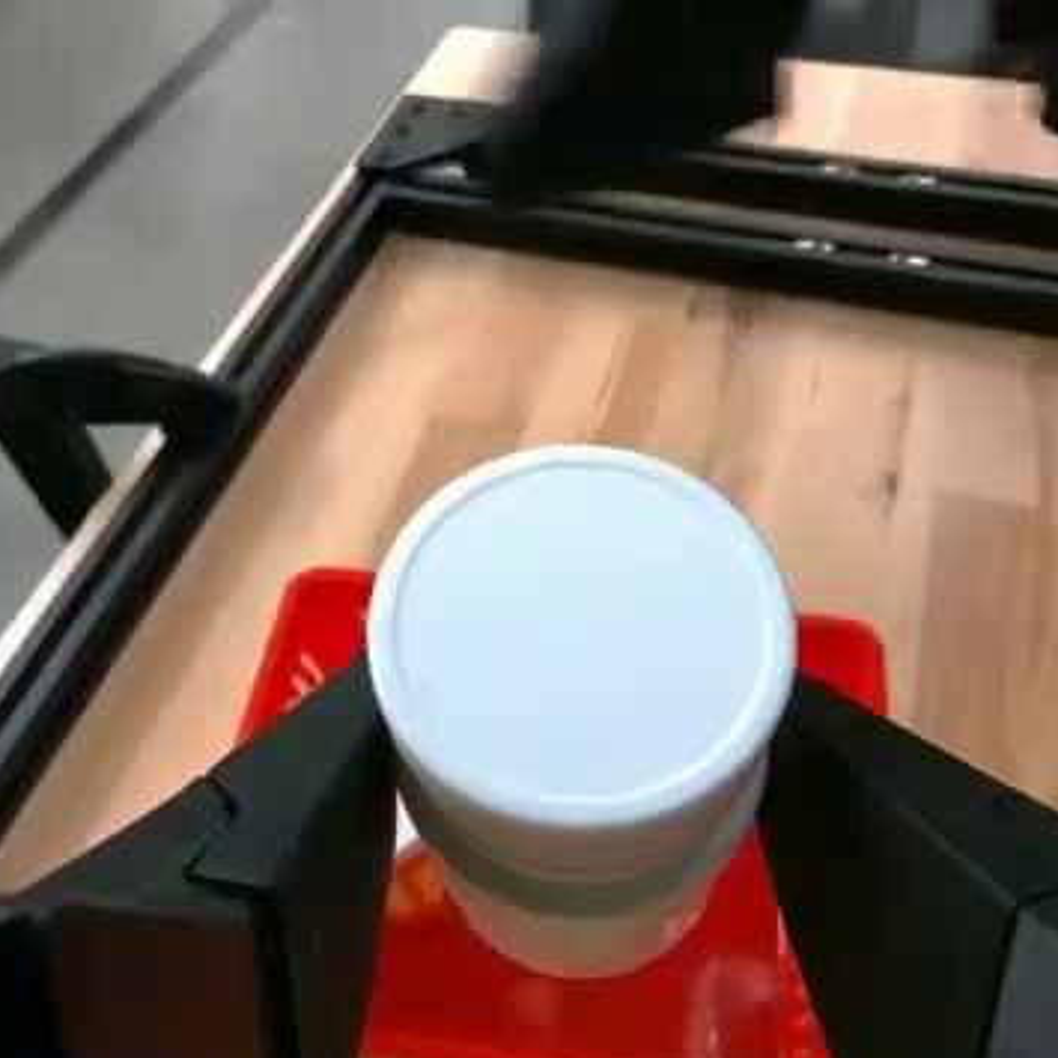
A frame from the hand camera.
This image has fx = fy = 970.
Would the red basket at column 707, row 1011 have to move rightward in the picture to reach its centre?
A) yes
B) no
B)
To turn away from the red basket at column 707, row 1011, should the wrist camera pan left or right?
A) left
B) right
A)
